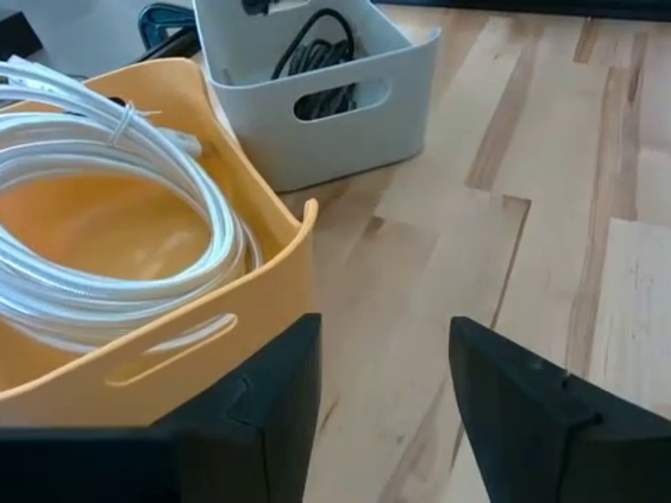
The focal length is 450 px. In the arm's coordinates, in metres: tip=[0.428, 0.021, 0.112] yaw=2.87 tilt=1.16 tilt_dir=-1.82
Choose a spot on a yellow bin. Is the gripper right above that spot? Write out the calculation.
Yellow bin: pixel (109, 225)
Spot straight below the gripper: (384, 486)
Offset right in the image ~ -0.170 m
Offset up in the image ~ 0.161 m
Image right, in the arm's axes = (cos(yaw), sin(yaw)) = (cos(2.87), sin(2.87)) = (-0.963, 0.268)
Image up, in the arm's axes = (-sin(yaw), cos(yaw)) = (-0.268, -0.963)
Move = offset right * image right + offset up * image up = -0.170 * (-0.963, 0.268) + 0.161 * (-0.268, -0.963) = (0.121, -0.201) m
Goal = tip + move = (0.428, 0.021) + (0.121, -0.201) = (0.549, -0.180) m
Length of the move = sqrt(0.121**2 + (-0.201)**2) = 0.235 m
Lined up (within 0.02 m)? 0.235 >= 0.02, so no
